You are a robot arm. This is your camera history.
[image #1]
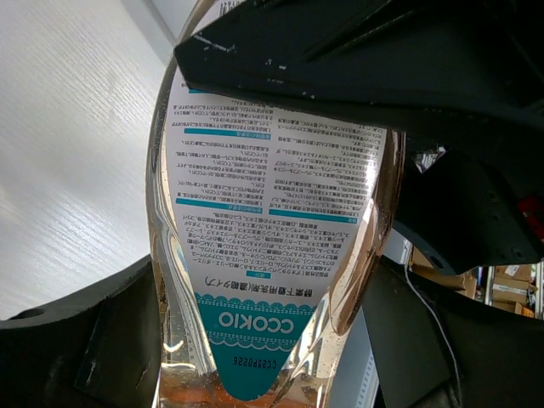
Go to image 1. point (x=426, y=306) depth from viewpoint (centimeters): 8
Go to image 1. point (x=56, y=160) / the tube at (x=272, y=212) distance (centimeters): 18
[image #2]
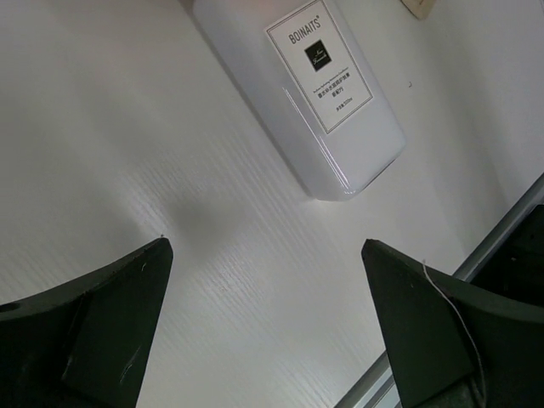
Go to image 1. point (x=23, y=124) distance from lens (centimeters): 19
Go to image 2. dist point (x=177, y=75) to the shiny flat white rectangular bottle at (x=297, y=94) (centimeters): 8
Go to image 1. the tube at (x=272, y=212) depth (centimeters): 9
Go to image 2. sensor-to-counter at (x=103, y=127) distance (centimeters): 20
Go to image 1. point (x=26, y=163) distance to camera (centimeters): 19
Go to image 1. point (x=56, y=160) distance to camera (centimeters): 20
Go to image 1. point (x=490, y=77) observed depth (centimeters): 7
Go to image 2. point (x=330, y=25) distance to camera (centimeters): 21
